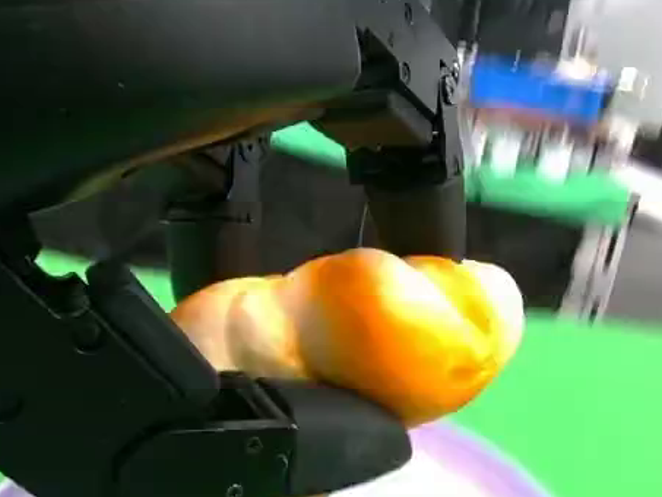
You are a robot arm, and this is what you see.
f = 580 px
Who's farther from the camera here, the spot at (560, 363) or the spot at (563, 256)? The spot at (563, 256).
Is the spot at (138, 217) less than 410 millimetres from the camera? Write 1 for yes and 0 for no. 0
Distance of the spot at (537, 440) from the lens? 291 millimetres.
